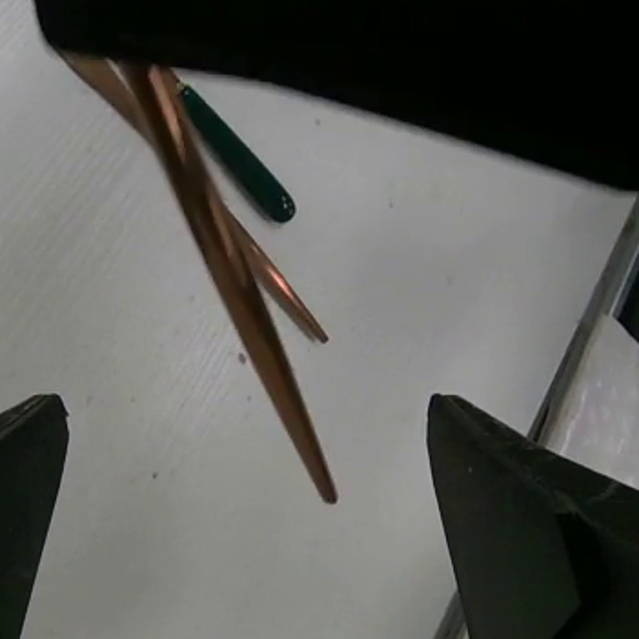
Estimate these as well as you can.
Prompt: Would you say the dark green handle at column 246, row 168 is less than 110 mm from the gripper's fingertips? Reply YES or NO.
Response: NO.

